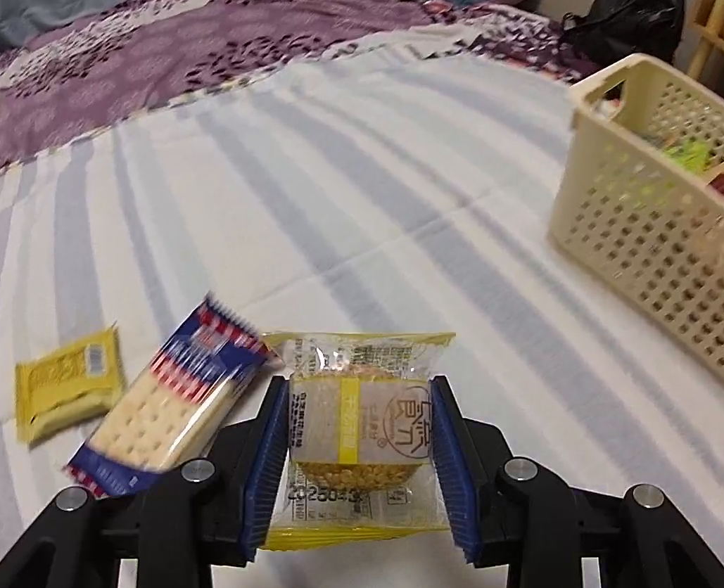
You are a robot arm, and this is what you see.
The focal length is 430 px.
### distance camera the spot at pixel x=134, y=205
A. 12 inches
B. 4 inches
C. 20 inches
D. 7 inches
A

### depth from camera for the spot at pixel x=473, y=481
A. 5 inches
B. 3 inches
B

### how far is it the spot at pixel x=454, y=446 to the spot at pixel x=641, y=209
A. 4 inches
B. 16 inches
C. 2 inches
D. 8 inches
D

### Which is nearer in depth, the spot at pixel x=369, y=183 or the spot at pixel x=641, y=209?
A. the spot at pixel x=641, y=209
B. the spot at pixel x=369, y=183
A

